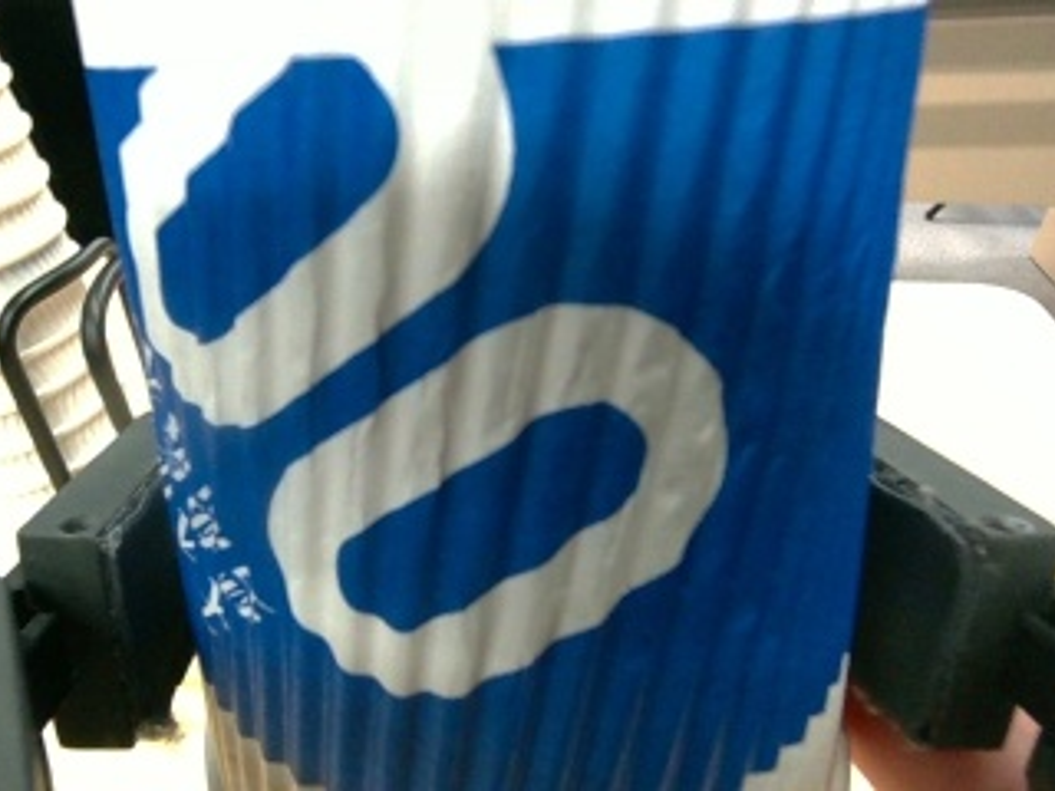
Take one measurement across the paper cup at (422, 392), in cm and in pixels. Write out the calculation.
True size ≈ 5.3 cm
Edge pixels: (154, 391), (873, 396)
Size in pixels = √((873 − 154)² + (396 − 391)²) = 719 px
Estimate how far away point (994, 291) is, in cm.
42.3
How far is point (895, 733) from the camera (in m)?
0.074
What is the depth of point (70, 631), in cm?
6.8
